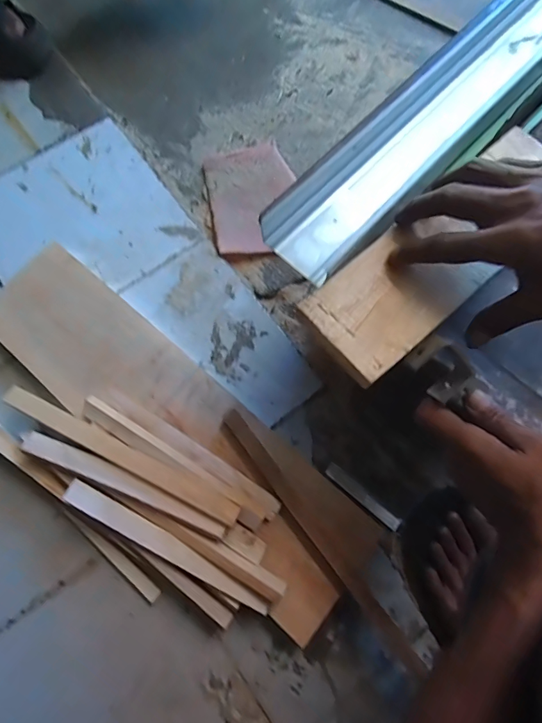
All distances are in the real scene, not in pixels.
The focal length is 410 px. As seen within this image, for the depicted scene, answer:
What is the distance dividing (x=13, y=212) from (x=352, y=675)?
79.1 cm

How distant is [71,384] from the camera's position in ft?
1.784

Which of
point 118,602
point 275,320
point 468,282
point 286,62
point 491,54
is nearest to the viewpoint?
point 468,282

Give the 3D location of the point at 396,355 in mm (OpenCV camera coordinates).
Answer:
(98, -5, 321)

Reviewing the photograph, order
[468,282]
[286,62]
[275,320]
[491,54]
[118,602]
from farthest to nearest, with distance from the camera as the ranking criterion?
[286,62], [275,320], [118,602], [491,54], [468,282]

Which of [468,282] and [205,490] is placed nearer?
[468,282]

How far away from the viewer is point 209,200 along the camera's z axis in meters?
0.664

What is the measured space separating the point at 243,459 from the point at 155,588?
7.24 inches

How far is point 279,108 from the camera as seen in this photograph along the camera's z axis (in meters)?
0.710

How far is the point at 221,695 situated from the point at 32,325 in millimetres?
511

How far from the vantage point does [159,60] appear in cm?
73.4

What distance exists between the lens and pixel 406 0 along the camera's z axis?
76.6 cm

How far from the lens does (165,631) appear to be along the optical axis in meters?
0.484

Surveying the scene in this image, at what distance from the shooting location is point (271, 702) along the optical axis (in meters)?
0.469

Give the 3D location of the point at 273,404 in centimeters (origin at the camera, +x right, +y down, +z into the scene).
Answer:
(0.4, 5.9, 56.8)

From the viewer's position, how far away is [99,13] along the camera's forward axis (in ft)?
2.484

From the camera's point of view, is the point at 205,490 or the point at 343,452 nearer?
the point at 205,490

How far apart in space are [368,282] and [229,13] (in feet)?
2.398

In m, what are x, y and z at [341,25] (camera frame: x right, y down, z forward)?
(0.127, -0.610, 0.752)

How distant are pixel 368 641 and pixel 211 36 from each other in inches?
38.24

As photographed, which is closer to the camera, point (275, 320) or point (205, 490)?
point (205, 490)

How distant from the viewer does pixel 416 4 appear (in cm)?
76.8

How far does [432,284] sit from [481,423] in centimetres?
11.7
